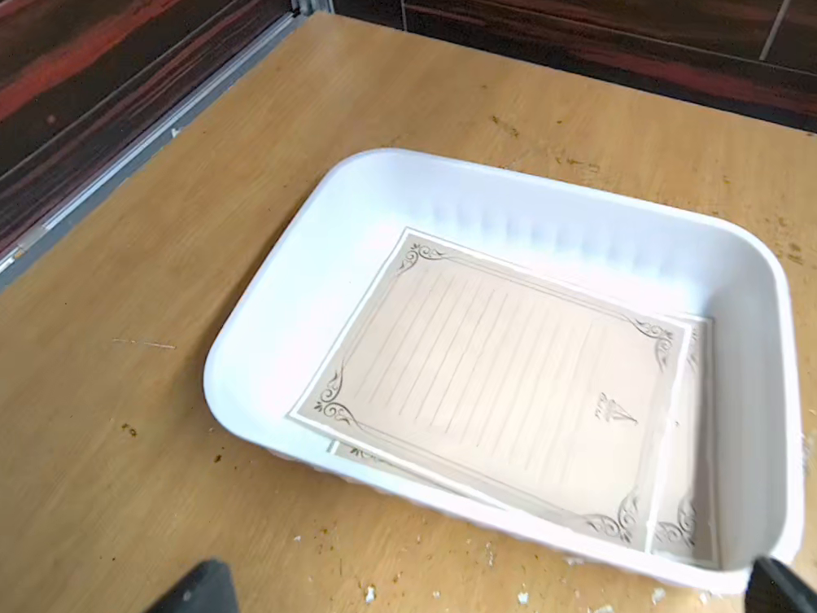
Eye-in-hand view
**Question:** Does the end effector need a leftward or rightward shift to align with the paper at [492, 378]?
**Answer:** right

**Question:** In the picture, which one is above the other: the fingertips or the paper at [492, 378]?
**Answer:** the paper at [492, 378]

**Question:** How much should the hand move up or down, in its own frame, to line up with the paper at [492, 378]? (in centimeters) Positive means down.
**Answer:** 15.6

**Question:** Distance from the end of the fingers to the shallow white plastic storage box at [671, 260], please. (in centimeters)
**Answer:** 37.1

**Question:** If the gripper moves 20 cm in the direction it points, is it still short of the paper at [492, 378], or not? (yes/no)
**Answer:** yes

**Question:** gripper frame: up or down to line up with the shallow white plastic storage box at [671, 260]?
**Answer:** down

